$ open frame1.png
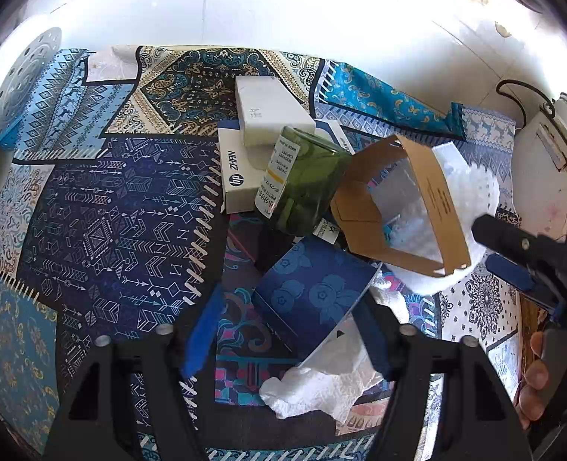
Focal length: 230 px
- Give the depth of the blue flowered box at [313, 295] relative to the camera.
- The depth is 98 millimeters.
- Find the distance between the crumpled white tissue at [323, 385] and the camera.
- Maybe 113 millimeters.
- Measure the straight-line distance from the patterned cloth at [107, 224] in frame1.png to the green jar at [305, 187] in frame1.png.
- Just about 156 millimeters.
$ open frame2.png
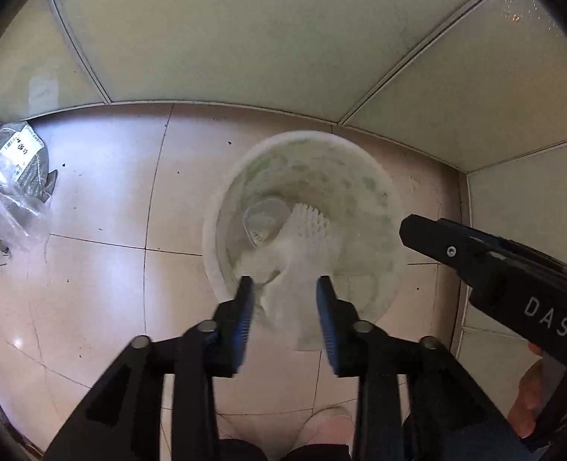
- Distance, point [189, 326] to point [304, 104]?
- They're about 349 millimeters apart.
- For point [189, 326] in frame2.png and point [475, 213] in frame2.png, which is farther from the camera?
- The farther one is point [475, 213] in frame2.png.
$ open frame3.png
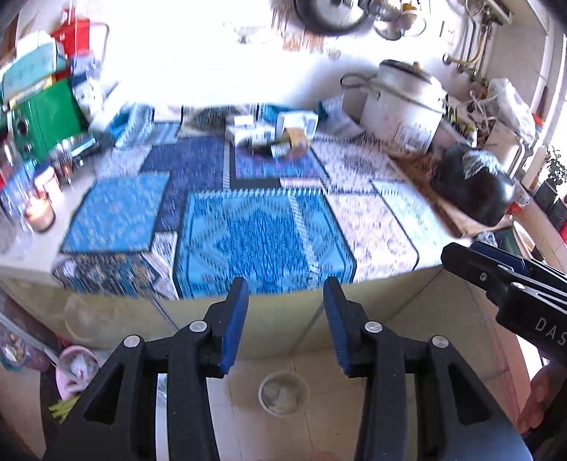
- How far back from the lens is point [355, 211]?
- 408 millimeters from the camera.
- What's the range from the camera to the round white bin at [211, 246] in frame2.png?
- I'd estimate 153 millimeters.
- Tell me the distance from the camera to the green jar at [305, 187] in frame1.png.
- That's 109 millimeters.
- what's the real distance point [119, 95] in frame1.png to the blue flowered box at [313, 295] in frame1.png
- My estimate is 319 millimeters.
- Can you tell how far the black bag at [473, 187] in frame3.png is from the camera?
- About 395 millimeters.
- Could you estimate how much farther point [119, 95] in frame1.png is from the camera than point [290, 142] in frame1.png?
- Roughly 98 millimeters.
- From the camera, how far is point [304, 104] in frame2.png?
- Approximately 269 millimeters.
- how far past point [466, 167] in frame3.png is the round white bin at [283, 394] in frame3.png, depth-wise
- My estimate is 320 millimeters.
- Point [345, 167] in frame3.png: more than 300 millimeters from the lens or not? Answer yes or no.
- Yes
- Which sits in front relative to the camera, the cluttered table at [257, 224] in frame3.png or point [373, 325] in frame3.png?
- The closer one is point [373, 325] in frame3.png.
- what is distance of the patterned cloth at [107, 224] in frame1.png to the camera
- 144 millimeters, roughly.
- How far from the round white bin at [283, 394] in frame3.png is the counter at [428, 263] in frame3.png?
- About 710 millimeters apart.
